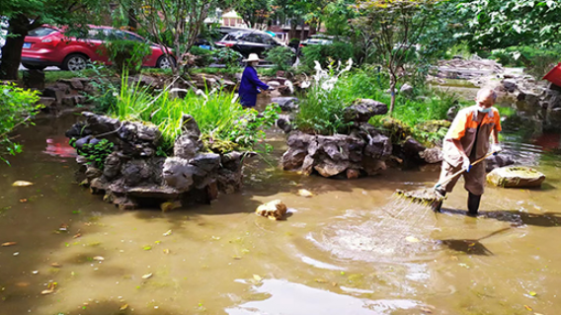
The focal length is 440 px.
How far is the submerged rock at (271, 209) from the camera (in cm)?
492.6
